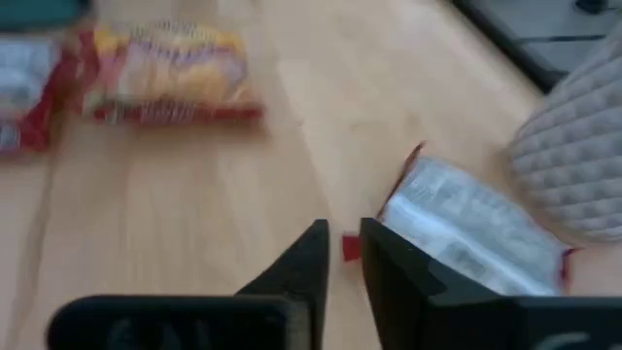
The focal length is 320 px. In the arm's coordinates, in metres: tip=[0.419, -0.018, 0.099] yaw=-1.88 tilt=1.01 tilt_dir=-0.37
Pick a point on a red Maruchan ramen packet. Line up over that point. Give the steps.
Red Maruchan ramen packet: at (165, 72)
Where the gripper would land: (311, 311)
Offset right in the picture ≈ -0.117 m
Offset up in the picture ≈ 0.152 m
Picture right, in the arm's axes = (cos(yaw), sin(yaw)) = (cos(-1.88), sin(-1.88)) = (-0.304, -0.953)
Picture up, in the arm's axes = (-sin(yaw), cos(yaw)) = (0.953, -0.304)
Move = offset right × picture right + offset up × picture up = -0.117 × (-0.304, -0.953) + 0.152 × (0.953, -0.304) = (0.180, 0.065) m
Goal = tip + move = (0.419, -0.018) + (0.180, 0.065) = (0.599, 0.047) m
Distance to move = √(0.180² + 0.065²) = 0.191 m
Lined up before moving (within 0.02 m)? 0.191 ≥ 0.02, so no
